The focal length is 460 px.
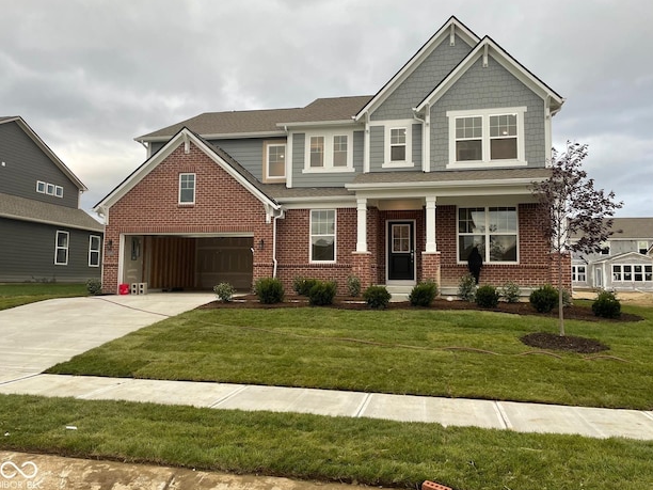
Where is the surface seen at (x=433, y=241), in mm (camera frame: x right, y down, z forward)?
(3279, -100, 14242)

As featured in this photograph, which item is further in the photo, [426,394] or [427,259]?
[427,259]

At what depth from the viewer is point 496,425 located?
4.97 metres

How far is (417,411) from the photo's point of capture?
18.0ft

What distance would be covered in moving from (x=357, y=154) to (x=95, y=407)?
522 inches

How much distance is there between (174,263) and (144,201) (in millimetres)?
4121

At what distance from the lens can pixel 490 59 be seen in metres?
15.3

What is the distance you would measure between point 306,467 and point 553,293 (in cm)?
961

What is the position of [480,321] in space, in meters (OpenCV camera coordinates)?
(3.40, 1.69, 10.29)

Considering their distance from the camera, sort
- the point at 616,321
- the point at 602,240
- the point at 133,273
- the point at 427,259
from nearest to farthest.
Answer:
the point at 602,240, the point at 616,321, the point at 427,259, the point at 133,273

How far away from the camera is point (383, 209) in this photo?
16.6 meters

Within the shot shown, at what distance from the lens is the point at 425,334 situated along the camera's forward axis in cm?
935

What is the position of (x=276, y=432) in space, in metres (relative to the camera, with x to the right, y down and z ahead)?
(-0.49, 1.85, 4.58)

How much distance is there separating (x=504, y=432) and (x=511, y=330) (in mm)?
5454

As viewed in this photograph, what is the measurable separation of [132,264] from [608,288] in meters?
35.8

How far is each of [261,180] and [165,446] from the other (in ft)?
49.1

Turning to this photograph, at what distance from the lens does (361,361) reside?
7606 millimetres

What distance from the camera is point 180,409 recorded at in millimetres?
5366

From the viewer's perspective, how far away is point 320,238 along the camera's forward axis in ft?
53.0

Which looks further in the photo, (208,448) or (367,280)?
(367,280)

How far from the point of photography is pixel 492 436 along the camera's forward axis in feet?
14.9

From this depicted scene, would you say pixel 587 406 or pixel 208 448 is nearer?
pixel 208 448

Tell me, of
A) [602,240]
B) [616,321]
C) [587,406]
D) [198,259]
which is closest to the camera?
[587,406]
